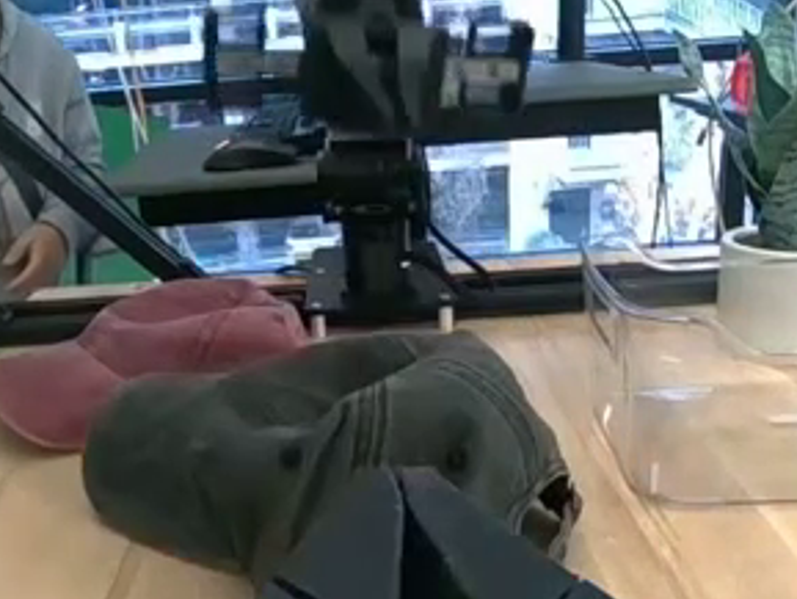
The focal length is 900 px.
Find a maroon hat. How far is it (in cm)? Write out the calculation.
Location: (205, 324)
Edges: (2, 419), (270, 296)
Size in the image = sqrt((270 - 2)^2 + (419 - 296)^2) = 295 px
Actual size ≈ 20.5 cm
Distance from the camera = focal length * actual size / size in the image = 900 * 20.5 / 295 = 62.5 cm
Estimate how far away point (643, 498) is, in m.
0.469
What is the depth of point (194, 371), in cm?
59.8
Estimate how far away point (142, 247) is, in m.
0.747
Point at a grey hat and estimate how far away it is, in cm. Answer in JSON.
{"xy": [224, 454], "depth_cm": 42.1}
